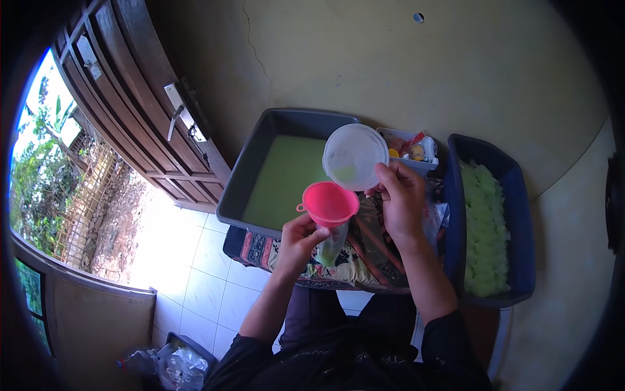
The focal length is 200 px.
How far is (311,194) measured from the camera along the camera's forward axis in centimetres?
29.4

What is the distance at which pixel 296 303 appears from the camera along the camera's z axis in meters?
0.551

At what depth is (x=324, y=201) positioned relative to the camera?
310 millimetres

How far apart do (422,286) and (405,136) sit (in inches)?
18.36

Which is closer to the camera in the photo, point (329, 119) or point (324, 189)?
point (324, 189)

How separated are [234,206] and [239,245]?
0.114 metres

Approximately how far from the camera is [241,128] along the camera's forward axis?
2.245 feet

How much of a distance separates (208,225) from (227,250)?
90.3 centimetres

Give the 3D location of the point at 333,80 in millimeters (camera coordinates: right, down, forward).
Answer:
(54, -310, 474)

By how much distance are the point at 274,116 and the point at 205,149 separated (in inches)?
10.98

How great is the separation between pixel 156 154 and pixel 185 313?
3.382ft

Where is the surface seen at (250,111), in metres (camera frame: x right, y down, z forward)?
(-0.210, -0.287, 0.620)

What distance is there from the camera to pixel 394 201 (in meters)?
0.240

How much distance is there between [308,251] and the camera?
0.313 metres

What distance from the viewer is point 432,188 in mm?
560

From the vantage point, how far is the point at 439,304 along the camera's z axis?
0.273m

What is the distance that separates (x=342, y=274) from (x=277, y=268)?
0.696 ft

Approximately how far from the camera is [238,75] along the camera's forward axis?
492 mm

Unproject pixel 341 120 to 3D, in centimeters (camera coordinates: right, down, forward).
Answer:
(8.2, -21.8, 55.2)
